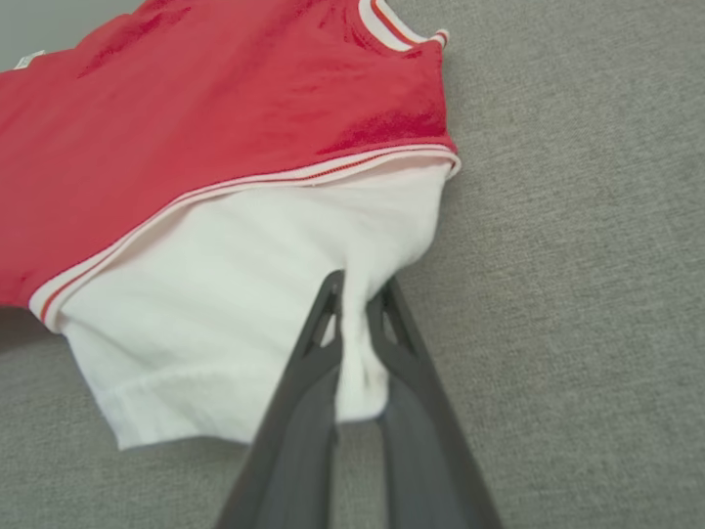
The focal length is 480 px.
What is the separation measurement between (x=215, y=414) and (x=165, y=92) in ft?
0.711

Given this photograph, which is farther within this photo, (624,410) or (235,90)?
(235,90)

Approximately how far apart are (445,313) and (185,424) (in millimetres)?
87

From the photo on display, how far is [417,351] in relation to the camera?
0.080m

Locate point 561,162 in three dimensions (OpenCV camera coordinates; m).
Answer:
(0.077, -0.037, 0.177)

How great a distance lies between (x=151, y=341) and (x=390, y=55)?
167mm

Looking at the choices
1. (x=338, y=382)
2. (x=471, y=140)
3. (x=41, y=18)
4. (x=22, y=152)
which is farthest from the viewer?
(x=41, y=18)

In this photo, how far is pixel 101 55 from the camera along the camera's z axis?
0.347 metres

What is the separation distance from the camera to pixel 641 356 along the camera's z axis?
0.459 ft

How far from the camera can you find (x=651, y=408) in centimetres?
13.4

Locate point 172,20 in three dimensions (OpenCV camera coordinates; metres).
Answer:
(-0.132, -0.179, 0.341)

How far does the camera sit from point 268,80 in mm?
239

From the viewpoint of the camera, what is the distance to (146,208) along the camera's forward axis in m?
0.205

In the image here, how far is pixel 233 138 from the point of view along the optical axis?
8.55 inches

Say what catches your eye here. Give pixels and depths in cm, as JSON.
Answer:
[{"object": "white cloth", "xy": [263, 305], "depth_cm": 13.4}]

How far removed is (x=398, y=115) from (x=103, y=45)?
0.934 feet

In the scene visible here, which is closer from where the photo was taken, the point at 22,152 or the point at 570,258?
the point at 570,258

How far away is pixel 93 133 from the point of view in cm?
27.6
